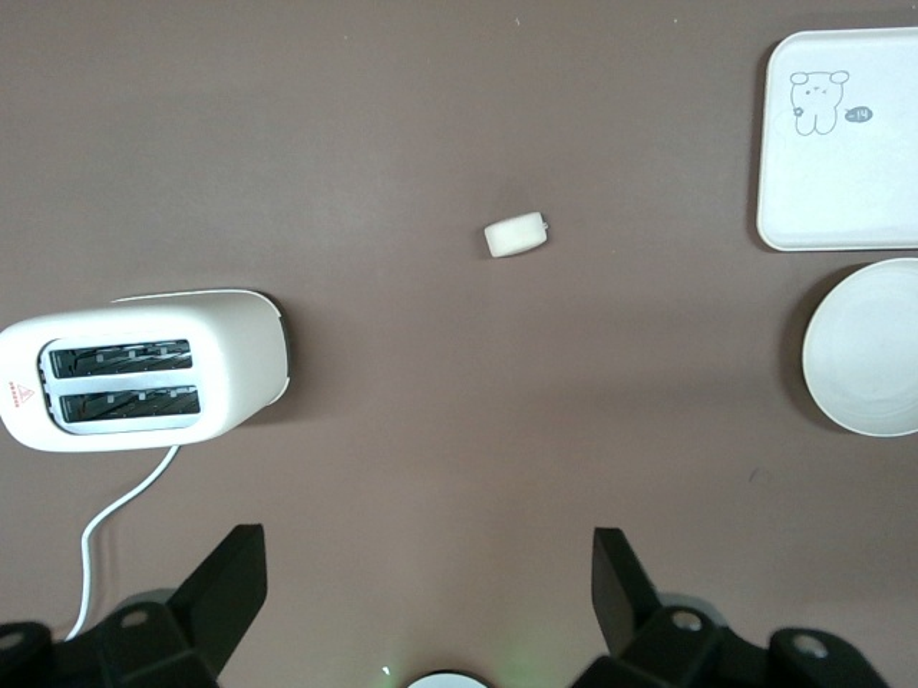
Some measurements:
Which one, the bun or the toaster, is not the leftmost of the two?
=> the bun
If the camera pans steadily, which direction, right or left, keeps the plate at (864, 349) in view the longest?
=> right
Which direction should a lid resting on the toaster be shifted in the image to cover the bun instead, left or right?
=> right
